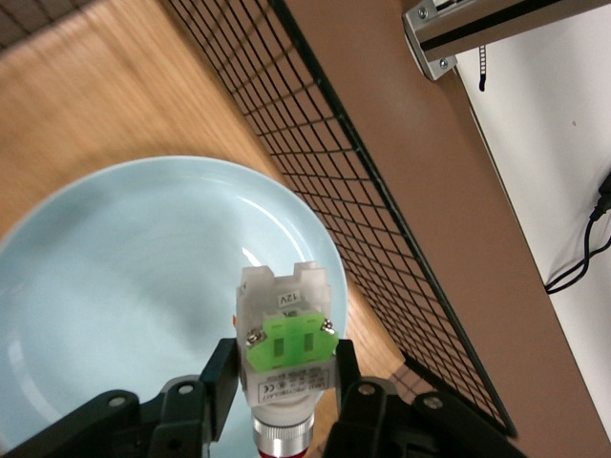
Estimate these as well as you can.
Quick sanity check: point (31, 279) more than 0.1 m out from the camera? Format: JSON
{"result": true}
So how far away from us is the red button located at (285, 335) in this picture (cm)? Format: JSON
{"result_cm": 13.7}
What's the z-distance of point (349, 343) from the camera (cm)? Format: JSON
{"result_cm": 15.2}
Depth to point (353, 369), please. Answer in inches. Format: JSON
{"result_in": 5.2}
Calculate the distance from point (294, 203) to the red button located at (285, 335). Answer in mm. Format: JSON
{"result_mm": 86}
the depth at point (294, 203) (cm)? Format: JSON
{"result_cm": 20.4}
